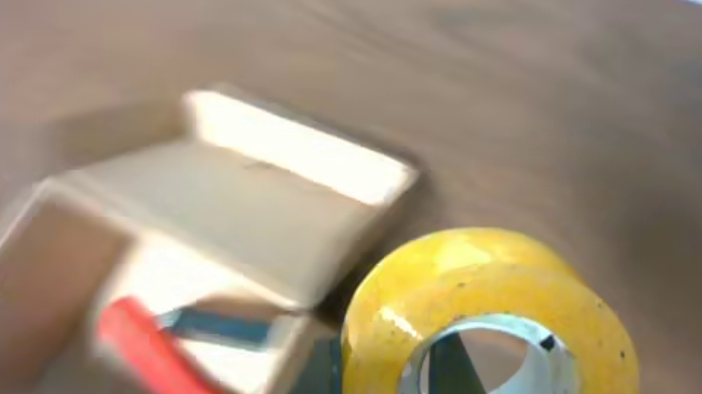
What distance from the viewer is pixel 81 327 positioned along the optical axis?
14.76 inches

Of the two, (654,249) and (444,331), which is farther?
(654,249)

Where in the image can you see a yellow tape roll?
(490, 339)

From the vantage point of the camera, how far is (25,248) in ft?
1.034

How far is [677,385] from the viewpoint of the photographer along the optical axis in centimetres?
29.3

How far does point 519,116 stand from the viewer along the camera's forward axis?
37.7cm

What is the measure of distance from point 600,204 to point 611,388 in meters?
0.297

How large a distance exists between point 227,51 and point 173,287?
21.8 cm

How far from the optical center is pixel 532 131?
0.370 m

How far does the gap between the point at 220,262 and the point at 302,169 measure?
0.464ft

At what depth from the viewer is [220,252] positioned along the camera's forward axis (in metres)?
0.276

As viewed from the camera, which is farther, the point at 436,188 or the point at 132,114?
the point at 132,114

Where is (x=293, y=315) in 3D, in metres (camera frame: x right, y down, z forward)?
(-0.030, 0.064, 0.258)

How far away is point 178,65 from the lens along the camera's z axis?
0.450 m

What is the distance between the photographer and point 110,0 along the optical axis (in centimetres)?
49.3

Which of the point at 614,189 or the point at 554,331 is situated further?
the point at 614,189

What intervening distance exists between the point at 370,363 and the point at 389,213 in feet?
0.939

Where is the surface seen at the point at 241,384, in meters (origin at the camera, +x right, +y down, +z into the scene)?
(-0.077, 0.132, 0.339)
